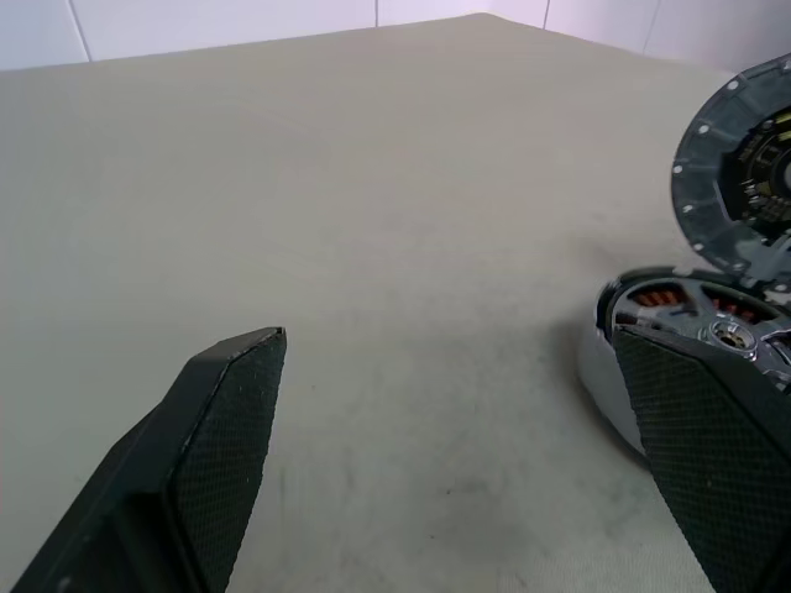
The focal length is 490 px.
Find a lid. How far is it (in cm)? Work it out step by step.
Location: (732, 166)
Edge pixels: (731, 80), (731, 274)
Span in the image = 274 - 80 = 194 px
Physical span ≈ 7.1 cm
Depth = focal length * physical span / span in the image = 490 * 7.1 / 194 = 17.9 cm
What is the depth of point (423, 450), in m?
0.162
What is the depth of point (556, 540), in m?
0.138
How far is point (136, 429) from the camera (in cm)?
6.5
